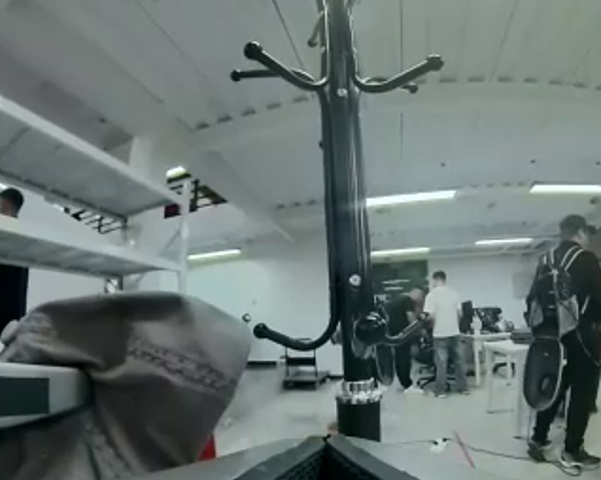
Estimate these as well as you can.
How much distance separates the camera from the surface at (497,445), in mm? Roughly 1446 mm.
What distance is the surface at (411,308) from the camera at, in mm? That's 3607 mm.
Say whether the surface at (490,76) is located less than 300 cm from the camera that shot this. yes
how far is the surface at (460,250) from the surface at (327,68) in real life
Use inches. Approximately 178.6 in.
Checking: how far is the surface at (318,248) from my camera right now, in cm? 457.0 cm from the camera.
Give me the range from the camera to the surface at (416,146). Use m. It's about 2.825 m away.
